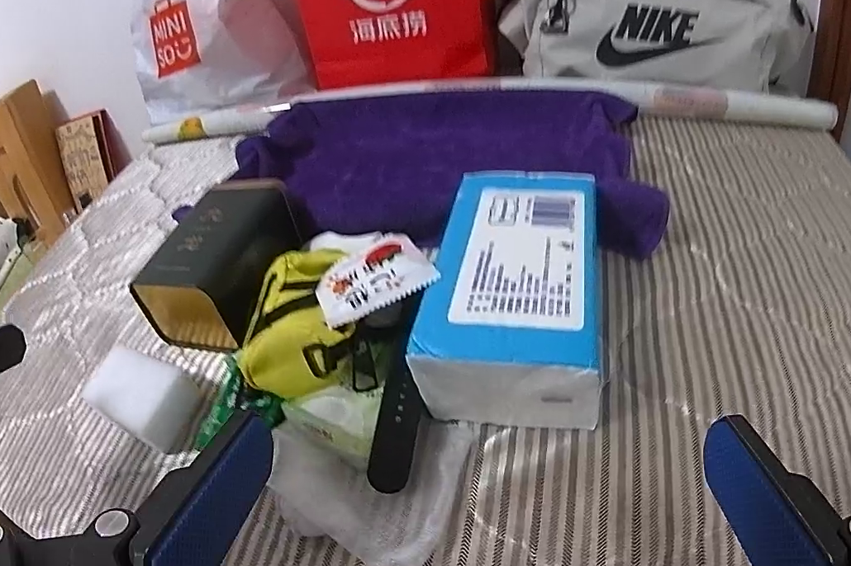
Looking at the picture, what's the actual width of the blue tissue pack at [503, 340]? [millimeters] 87 mm
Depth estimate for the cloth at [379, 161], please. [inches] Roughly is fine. 19 in
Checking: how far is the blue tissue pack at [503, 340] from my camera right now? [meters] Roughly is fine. 0.23 m
